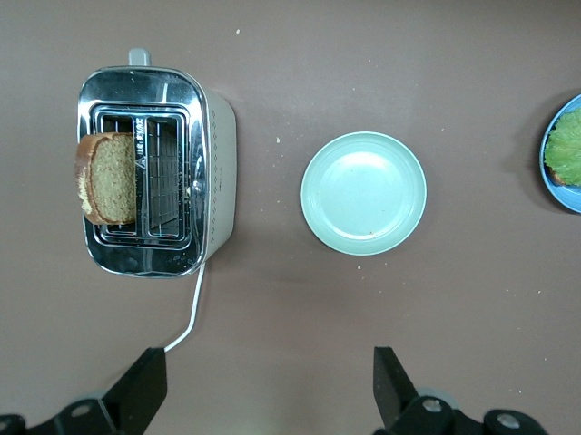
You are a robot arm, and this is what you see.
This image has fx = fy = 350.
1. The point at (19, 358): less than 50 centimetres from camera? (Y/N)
N
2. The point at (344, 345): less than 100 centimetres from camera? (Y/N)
Y
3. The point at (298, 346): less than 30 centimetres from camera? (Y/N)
N
